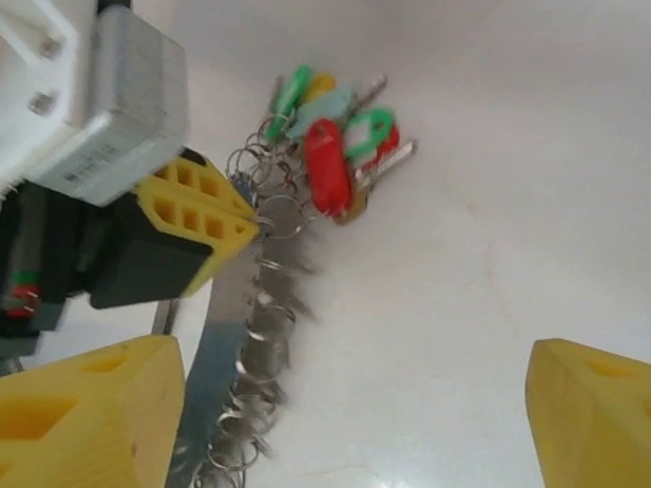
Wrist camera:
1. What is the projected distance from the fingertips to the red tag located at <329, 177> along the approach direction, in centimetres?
16.2 cm
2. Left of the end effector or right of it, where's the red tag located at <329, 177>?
Left
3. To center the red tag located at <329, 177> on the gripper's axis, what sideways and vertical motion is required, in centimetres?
1.1 cm to the left / 5.2 cm down
